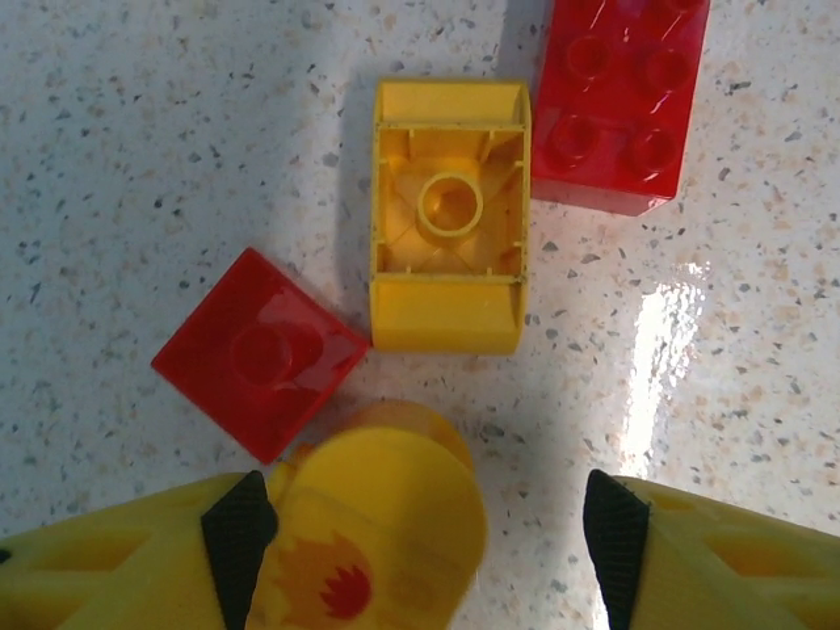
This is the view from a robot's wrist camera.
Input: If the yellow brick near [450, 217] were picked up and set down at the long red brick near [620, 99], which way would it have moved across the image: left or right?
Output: right
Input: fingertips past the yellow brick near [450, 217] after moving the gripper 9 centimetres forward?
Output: yes
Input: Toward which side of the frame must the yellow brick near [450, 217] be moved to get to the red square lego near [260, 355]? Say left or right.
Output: left
